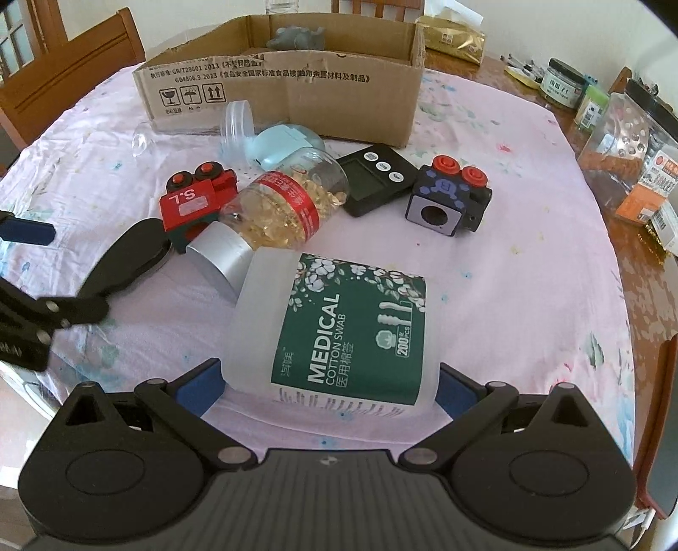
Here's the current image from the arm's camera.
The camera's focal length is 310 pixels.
[INFO] depth margin the cardboard box @ (288,84) over the surface at (375,308): 0.079 m
[INFO] measured depth of the red toy train @ (195,203): 0.169 m
[INFO] depth of the gold packet @ (454,37): 0.377 m
[INFO] depth of the dark blue toy @ (449,198): 0.175 m
[INFO] additional distance the black timer @ (377,177) beyond the pill bottle @ (275,212): 0.060 m
[INFO] the grey toy @ (295,37) distance to camera: 0.301 m
[INFO] point-to-point distance the red toy train @ (195,203)–the surface at (383,288): 0.121 m
[INFO] distance from camera to the surface at (298,401): 0.115 m
